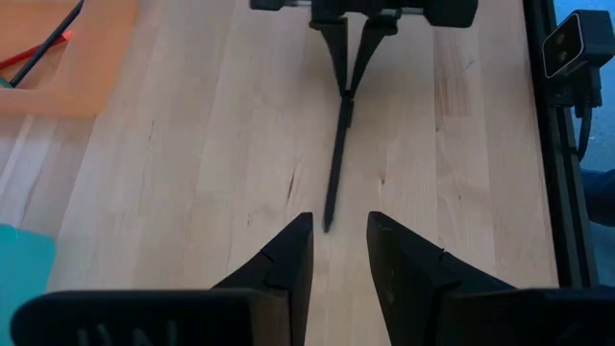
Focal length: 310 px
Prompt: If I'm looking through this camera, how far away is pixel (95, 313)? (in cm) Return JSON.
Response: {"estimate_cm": 3.5}

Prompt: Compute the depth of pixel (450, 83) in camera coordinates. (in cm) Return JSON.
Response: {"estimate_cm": 32.0}

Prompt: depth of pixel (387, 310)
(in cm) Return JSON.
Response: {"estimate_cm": 8.2}

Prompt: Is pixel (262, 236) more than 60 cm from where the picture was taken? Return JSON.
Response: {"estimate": false}

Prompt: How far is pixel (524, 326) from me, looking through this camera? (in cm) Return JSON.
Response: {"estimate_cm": 3.6}

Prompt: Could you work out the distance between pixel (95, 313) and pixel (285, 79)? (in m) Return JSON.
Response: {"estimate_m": 0.331}

